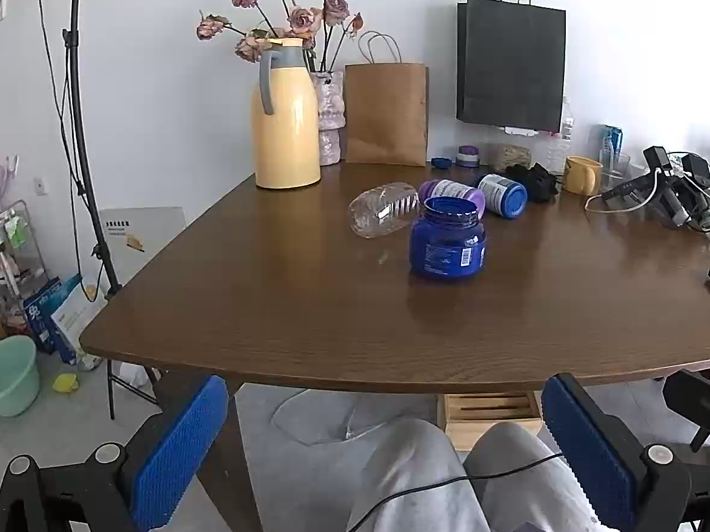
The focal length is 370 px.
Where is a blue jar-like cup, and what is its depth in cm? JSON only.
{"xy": [447, 239], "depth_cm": 39.5}
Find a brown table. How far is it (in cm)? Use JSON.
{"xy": [325, 329], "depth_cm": 34.6}
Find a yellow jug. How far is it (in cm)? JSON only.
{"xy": [284, 114], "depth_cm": 65.3}
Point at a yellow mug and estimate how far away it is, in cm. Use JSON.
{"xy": [582, 175], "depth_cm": 73.8}
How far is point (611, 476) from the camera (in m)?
0.06
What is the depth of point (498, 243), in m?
0.52
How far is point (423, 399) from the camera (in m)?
1.16
